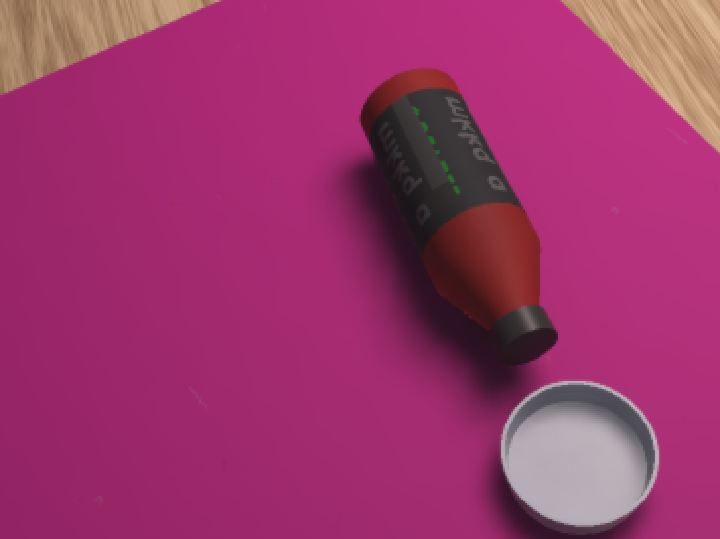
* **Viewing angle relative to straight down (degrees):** 34
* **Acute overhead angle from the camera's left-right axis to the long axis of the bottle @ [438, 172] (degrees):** 71
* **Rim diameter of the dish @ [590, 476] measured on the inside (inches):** 3
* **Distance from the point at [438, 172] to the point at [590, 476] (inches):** 6
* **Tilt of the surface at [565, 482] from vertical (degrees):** 90
